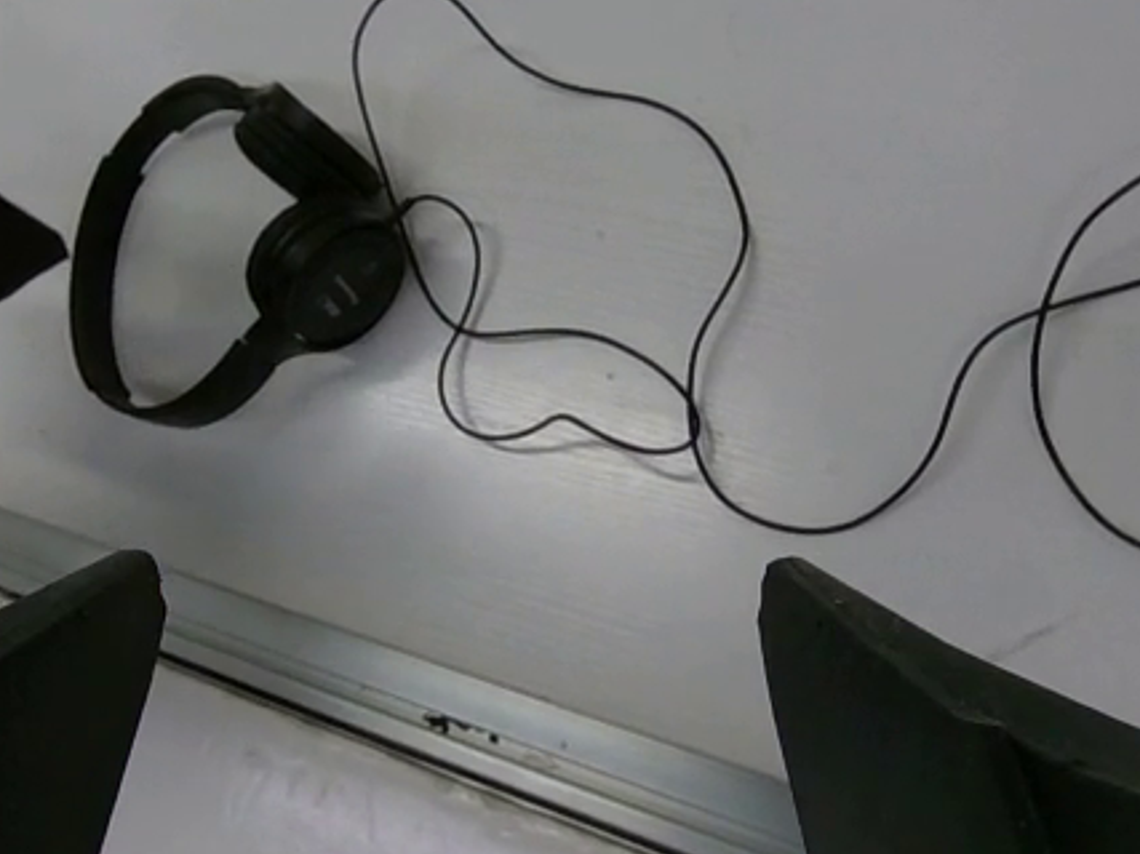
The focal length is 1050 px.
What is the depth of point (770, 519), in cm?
40.9
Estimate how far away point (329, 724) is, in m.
0.467
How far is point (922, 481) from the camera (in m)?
0.391
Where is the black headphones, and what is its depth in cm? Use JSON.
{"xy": [327, 262], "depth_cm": 43.3}
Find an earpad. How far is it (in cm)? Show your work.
Location: (287, 142)
Edges: (250, 110), (352, 196)
Apparent size = √((352 - 250)² + (196 - 110)²) = 133 px
Physical size ≈ 5.5 cm
Depth = focal length · physical size / apparent size = 1050 · 5.5 / 133 = 43.4 cm
